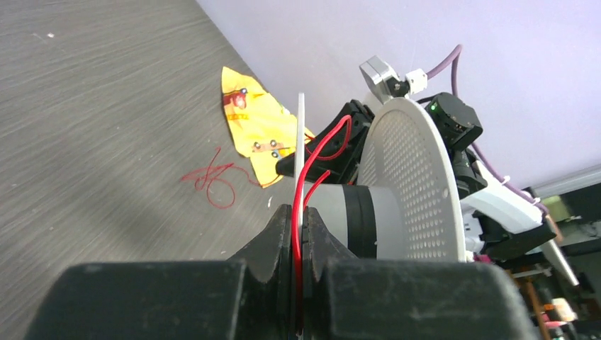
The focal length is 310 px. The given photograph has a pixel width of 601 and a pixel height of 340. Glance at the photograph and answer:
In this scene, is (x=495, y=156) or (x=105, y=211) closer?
(x=105, y=211)

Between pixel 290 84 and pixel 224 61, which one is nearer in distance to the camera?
pixel 224 61

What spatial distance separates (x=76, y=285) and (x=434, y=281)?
38 mm

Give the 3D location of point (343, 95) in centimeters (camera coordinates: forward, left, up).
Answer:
(81.8, -11.5, 20.5)

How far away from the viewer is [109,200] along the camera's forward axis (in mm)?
420

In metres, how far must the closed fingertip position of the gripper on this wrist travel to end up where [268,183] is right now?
0.532

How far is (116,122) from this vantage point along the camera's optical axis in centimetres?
47.5

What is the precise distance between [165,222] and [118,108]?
0.654 ft

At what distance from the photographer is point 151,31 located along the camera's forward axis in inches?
23.89

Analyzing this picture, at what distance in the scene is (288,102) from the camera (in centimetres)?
87.1

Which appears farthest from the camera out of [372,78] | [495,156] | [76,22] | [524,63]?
[495,156]

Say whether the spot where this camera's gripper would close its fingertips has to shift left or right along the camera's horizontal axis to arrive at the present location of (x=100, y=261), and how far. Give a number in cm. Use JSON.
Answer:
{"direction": "left", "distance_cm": 24.5}

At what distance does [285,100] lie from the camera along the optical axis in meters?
0.872

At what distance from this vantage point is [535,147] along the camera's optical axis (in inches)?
29.75

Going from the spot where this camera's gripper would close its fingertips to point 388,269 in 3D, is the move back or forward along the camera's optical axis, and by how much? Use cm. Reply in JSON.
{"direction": "back", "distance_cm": 11.6}

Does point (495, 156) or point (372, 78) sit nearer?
point (372, 78)

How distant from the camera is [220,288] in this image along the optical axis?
1.26 inches

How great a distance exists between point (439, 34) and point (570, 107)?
0.341 m

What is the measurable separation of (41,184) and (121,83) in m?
0.216

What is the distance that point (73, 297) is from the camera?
0.031 metres

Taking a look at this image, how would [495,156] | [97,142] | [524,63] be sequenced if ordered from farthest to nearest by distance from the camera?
[495,156] → [524,63] → [97,142]

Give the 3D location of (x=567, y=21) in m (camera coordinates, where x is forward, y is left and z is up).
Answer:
(0.605, -0.533, 0.300)

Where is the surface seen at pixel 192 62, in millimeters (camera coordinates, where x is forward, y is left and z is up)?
(660, 234, 236)

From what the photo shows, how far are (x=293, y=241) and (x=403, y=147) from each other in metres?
0.100

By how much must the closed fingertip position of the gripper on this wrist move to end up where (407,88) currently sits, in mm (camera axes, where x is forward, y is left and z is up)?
(180, -118, 107)

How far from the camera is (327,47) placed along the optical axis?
76.3cm

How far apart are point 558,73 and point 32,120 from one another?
3.135ft
